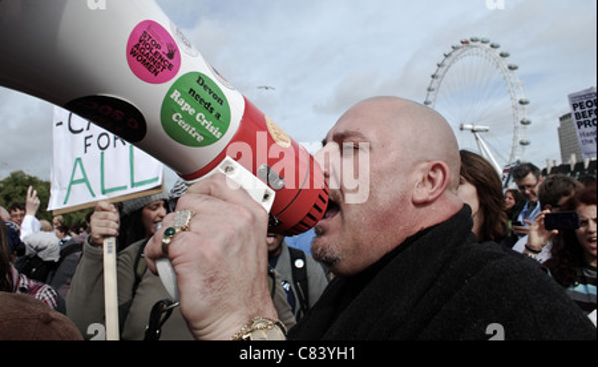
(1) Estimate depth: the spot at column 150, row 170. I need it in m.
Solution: It's 1.53 meters away.
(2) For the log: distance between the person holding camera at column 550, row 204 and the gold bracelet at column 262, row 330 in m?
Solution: Estimated: 1.47 meters.
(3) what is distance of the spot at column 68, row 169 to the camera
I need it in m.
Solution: It's roughly 1.63 meters from the lens.
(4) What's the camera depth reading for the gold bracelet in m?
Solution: 0.73 meters from the camera.
